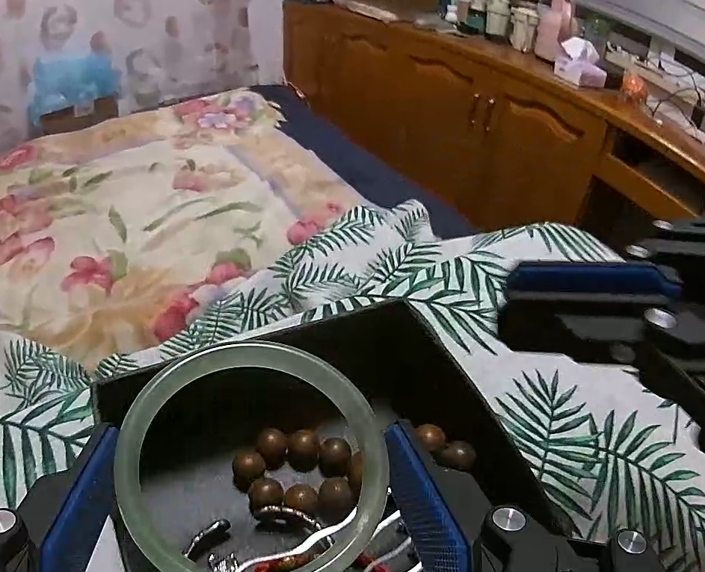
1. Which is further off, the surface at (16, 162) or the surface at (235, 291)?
surface at (16, 162)
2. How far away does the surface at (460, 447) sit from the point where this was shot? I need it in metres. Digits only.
0.165
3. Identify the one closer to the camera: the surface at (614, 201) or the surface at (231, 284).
surface at (231, 284)
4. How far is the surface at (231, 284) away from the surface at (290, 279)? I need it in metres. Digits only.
0.096
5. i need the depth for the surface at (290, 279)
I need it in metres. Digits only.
0.608
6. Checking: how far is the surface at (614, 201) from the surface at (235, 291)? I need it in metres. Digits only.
1.126
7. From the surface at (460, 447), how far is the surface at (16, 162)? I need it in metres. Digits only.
1.203
